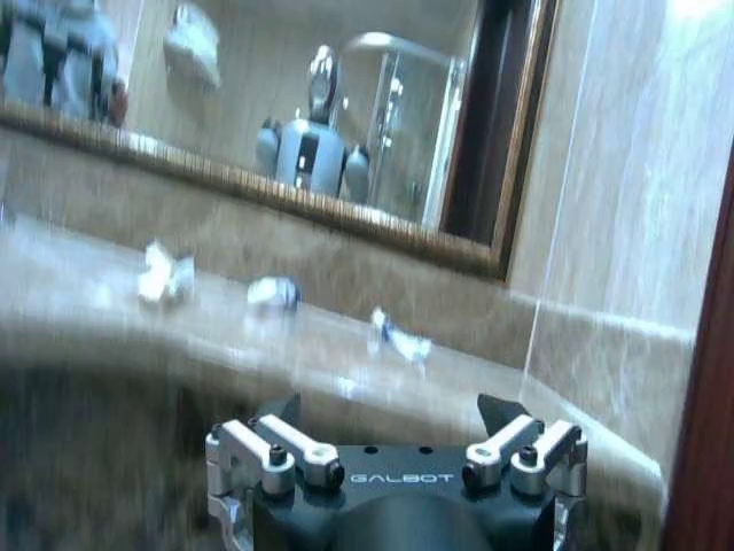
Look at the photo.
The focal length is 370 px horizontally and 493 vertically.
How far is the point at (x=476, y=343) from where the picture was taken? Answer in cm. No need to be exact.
It's roughly 66 centimetres from the lens.
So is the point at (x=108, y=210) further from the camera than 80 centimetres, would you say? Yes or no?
No.
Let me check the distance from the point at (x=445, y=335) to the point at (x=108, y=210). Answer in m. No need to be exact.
Approximately 0.59 metres.
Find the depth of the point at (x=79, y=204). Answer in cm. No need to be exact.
It's roughly 62 centimetres from the lens.
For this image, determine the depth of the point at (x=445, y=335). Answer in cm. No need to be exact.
Depth: 65 centimetres.
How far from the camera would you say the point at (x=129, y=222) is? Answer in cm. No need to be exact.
Maybe 63 centimetres.
